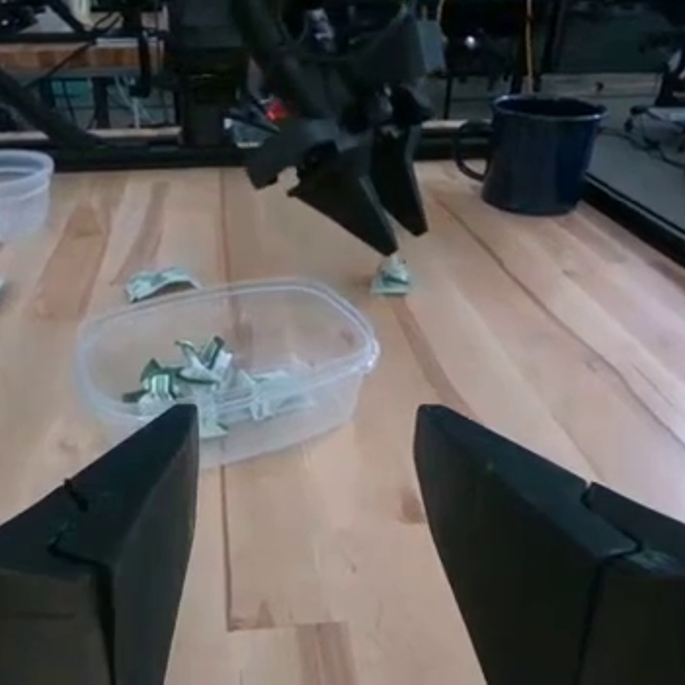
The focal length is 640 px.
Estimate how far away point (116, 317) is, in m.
0.379
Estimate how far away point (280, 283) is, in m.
0.433
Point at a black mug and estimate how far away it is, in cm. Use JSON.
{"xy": [545, 127], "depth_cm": 54.6}
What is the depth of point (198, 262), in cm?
50.1
